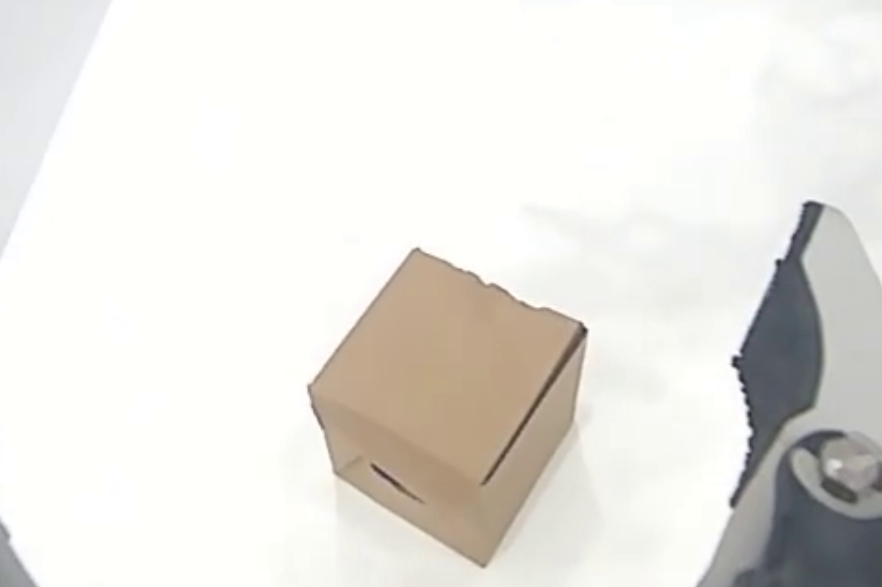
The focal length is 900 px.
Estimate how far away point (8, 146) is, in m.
1.58
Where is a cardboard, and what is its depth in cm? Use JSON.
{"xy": [448, 397], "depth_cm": 33.8}
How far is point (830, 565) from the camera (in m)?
0.07
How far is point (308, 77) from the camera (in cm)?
60.9
